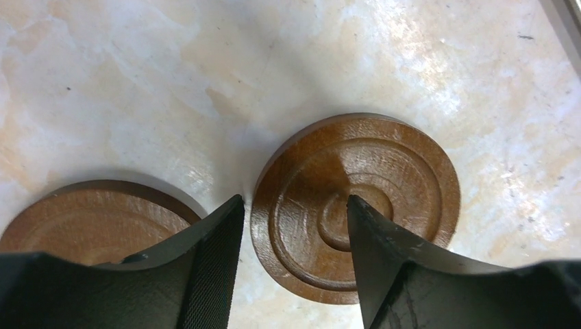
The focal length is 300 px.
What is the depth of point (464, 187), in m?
0.162
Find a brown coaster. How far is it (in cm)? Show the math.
Pixel: (360, 154)
Endpoints: (259, 260), (439, 146)
Size in the image = √((439 - 259)² + (260 - 146)²) = 213 px
Actual size ≈ 10.8 cm
Distance from the camera = focal length × actual size / size in the image = 300 × 10.8 / 213 = 15.2 cm
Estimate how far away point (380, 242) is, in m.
0.093
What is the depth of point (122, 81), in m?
0.128
